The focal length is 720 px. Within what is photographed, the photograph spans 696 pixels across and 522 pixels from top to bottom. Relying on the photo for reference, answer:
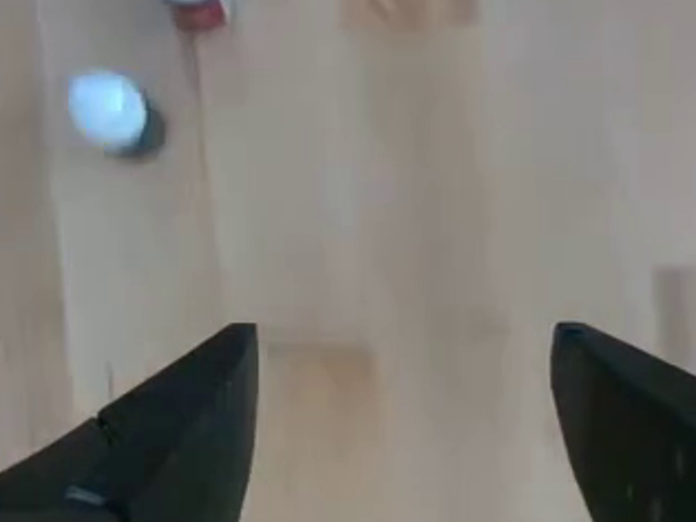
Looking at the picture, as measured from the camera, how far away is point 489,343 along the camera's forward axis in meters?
0.216

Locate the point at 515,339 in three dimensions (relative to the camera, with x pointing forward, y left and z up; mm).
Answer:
(216, -51, -23)

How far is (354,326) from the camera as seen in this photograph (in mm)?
215

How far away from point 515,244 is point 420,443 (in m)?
0.066

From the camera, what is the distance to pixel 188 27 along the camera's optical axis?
0.213m

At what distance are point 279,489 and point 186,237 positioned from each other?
79 mm

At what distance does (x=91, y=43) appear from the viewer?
0.700ft

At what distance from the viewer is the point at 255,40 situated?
21.5 cm

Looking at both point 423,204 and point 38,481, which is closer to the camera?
point 38,481

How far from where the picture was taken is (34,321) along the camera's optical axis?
8.31 inches

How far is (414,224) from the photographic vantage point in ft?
0.708

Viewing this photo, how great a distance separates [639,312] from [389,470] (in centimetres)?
8.9

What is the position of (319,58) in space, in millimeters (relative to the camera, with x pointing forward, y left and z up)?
(216, 9, 61)

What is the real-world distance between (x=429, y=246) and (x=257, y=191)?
0.054 meters

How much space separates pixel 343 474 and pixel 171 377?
139 millimetres

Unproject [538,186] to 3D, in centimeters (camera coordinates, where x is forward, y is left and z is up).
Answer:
(21.8, -5.8, 2.3)

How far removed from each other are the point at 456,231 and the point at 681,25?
0.096 m

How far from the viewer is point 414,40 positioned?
0.217 meters

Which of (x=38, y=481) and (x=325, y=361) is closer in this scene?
(x=38, y=481)

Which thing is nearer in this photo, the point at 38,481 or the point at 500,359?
the point at 38,481

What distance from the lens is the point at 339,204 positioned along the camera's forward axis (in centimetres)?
21.5
